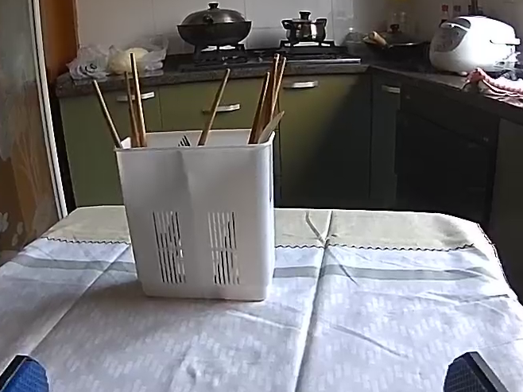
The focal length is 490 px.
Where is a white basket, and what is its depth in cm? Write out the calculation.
Location: (197, 207)
Edge pixels: (194, 131), (197, 297)
Span in the image = sqrt((197 - 194)**2 + (297 - 131)**2) = 166 px
Actual span ~ 16.5 cm
Depth = focal length * actual span / span in the image = 490 * 16.5 / 166 = 48.7 cm
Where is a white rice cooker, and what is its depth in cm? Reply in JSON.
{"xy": [466, 42], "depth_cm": 146.1}
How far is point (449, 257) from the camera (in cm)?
53.2
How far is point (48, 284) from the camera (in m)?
0.530
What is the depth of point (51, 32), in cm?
181.8
